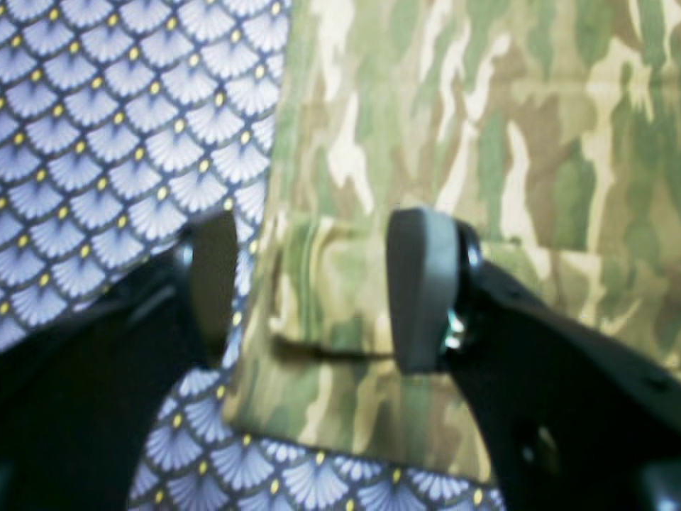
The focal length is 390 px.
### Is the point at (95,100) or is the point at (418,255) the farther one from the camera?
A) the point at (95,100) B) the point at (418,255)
A)

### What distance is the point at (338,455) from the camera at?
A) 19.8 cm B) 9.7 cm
A)

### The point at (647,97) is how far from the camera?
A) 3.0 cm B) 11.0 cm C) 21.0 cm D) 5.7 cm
C)

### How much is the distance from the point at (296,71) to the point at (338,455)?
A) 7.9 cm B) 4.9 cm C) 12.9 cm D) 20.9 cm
D)

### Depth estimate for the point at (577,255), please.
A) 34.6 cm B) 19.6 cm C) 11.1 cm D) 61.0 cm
B)

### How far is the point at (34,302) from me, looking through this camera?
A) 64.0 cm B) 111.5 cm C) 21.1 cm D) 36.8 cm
C)

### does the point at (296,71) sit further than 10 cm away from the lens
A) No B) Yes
B)

